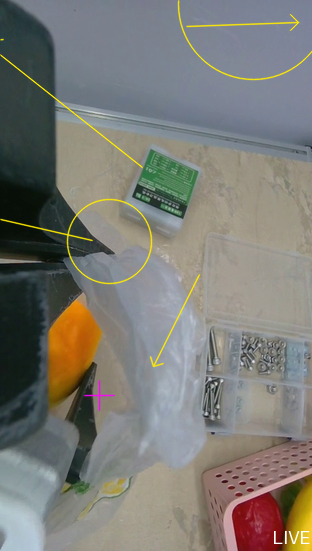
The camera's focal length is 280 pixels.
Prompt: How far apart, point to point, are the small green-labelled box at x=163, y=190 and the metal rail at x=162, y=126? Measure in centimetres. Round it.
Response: Around 17 centimeters.

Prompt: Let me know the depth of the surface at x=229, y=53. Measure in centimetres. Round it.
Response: Around 38 centimeters.

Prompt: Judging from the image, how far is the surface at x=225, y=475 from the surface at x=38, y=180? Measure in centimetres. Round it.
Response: Around 42 centimeters.

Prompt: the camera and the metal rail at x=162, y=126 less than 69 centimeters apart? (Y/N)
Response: Y.

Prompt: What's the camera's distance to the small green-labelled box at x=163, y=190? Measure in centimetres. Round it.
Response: Around 38 centimeters.

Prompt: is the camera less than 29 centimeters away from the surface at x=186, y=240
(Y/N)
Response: N.

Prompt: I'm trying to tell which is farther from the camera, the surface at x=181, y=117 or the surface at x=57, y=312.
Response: The surface at x=181, y=117.

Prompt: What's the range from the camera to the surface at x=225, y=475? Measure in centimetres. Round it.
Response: Around 34 centimeters.

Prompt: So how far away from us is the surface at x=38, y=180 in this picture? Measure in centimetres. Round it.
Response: Around 3 centimeters.

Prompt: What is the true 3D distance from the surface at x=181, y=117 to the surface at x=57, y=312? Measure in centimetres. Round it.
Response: Around 50 centimeters.

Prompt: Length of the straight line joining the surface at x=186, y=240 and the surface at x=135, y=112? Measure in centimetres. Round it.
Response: Around 24 centimeters.

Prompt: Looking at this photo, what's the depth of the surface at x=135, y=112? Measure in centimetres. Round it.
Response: Around 47 centimeters.

